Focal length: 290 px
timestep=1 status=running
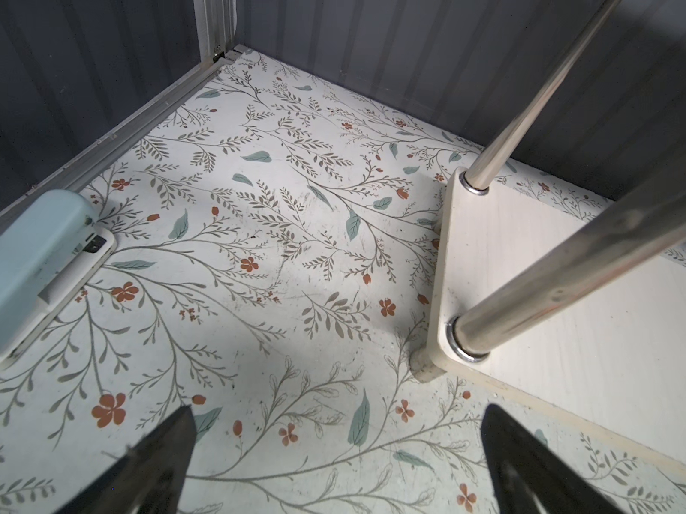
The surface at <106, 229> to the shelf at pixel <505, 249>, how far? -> 32.5 centimeters
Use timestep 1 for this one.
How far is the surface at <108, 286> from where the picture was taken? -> 21.0 centimeters
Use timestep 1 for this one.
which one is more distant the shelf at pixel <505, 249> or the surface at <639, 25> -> The surface at <639, 25>
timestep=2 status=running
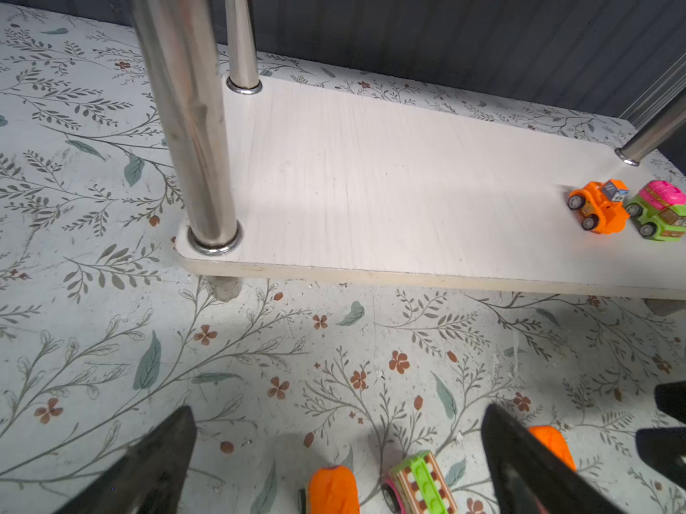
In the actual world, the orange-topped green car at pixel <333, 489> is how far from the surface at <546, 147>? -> 37.6 centimeters
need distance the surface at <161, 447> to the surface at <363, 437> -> 14.8 centimeters
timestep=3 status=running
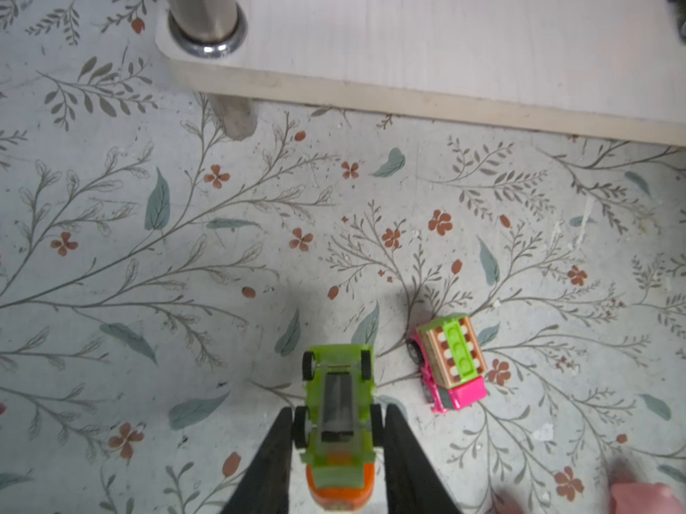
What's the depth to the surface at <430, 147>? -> 20.3 centimeters
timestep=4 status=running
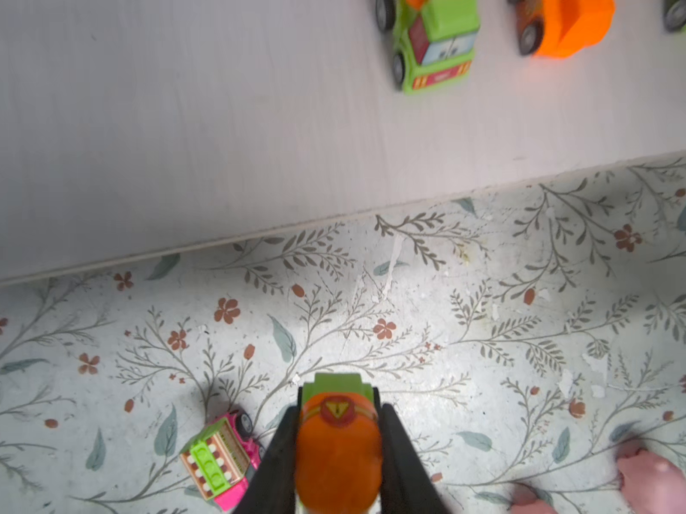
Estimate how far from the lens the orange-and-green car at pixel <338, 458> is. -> 7.9 centimeters
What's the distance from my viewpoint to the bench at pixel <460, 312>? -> 19.8 centimeters
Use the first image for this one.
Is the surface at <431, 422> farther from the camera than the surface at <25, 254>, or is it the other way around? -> The surface at <431, 422>
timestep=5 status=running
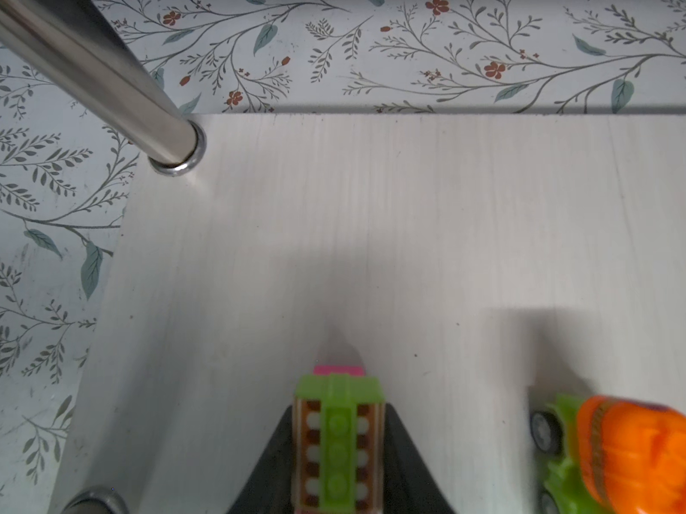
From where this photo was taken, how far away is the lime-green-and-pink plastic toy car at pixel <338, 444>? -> 7.7 centimeters
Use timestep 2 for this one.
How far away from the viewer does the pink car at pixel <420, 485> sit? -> 15.8 centimeters
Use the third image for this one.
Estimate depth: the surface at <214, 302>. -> 16.3 centimeters
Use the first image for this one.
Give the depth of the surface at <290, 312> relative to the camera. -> 23.6 centimeters
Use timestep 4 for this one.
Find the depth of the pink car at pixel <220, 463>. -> 15.6 centimeters
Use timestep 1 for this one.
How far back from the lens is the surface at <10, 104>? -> 24.7 centimeters
